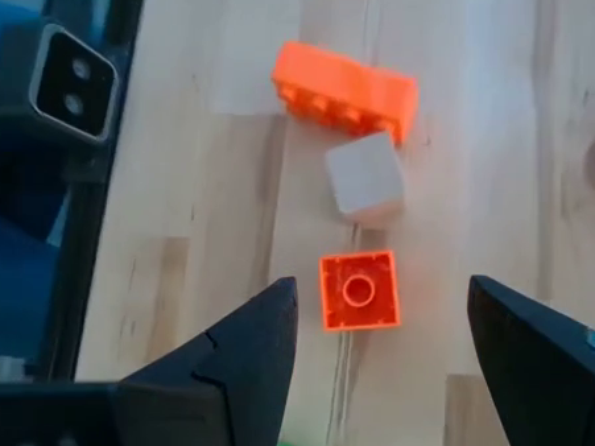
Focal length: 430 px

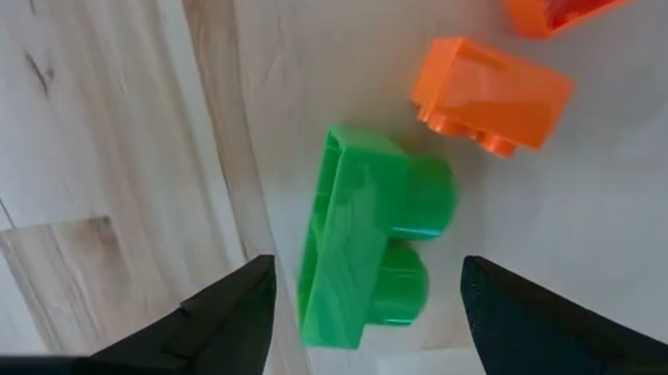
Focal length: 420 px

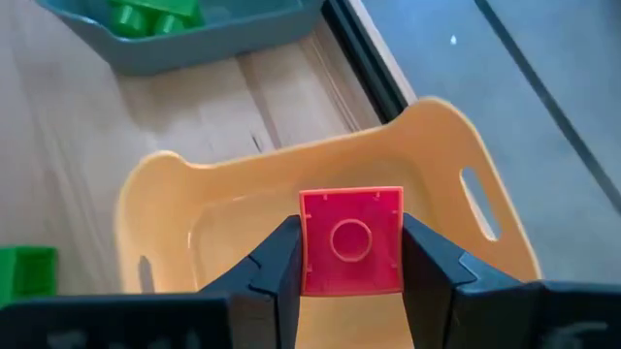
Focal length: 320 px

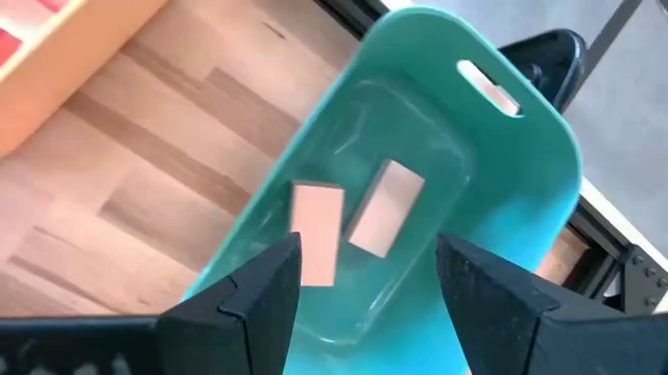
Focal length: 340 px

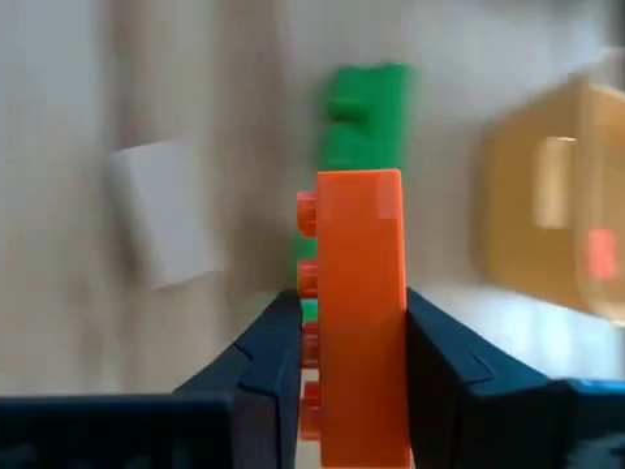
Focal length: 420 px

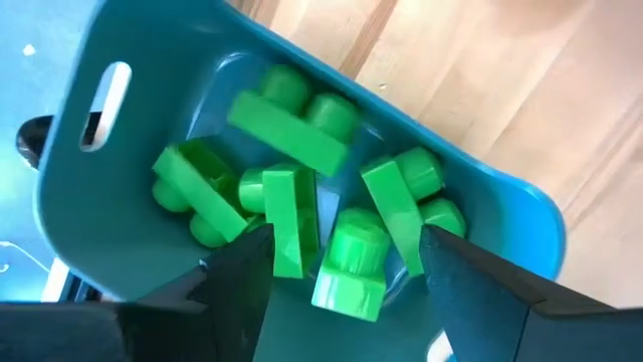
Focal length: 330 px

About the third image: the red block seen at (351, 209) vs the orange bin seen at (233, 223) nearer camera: red block
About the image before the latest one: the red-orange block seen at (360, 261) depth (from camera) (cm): 8.9
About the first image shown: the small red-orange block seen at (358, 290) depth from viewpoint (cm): 18.1
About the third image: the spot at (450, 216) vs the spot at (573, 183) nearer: spot at (450, 216)
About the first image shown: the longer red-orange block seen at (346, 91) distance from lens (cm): 18.4
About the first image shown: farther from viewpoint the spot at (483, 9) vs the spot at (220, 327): spot at (483, 9)
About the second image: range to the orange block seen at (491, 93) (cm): 10.4
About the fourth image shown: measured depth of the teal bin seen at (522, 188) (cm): 21.1
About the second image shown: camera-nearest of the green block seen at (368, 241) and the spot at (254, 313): spot at (254, 313)
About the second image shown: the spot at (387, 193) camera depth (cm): 11.4
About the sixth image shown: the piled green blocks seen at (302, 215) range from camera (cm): 18.0
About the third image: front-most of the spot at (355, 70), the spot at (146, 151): spot at (146, 151)
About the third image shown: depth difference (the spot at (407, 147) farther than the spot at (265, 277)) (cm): 18.2
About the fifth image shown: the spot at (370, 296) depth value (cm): 8.8
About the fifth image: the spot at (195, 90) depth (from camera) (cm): 20.5
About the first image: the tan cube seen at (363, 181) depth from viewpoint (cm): 17.9
